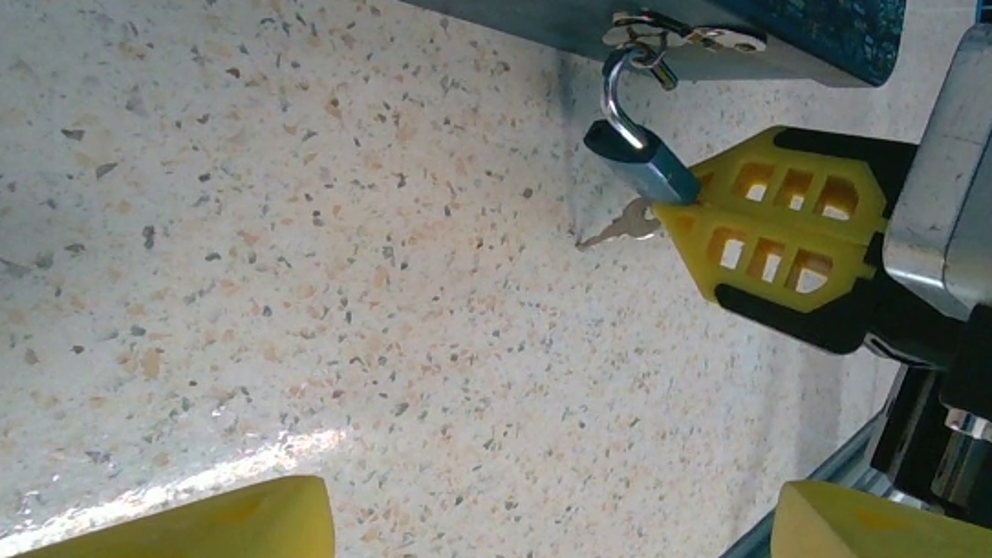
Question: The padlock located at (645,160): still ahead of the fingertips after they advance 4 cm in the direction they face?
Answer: Yes.

